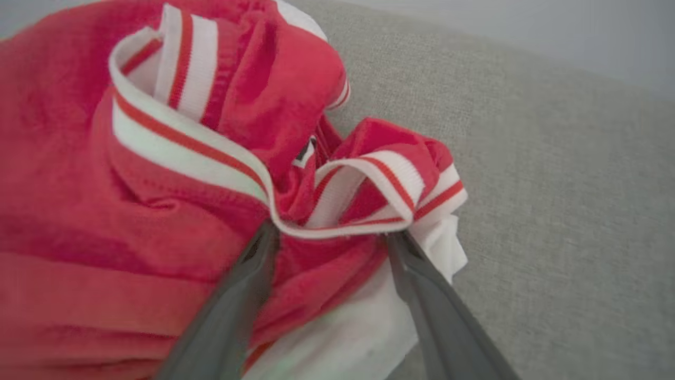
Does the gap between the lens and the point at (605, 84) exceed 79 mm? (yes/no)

Yes.

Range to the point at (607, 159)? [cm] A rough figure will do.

The point at (607, 159) sits 15 cm from the camera.

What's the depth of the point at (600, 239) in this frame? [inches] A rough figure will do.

In this image, the depth of the point at (600, 239) is roughly 5 in.

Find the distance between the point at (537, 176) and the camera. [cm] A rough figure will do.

The z-distance from the camera to the point at (537, 176) is 15 cm.

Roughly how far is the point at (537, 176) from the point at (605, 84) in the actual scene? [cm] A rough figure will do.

In the real scene, the point at (537, 176) and the point at (605, 84) are separated by 12 cm, point to point.

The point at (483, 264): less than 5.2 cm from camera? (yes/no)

No.

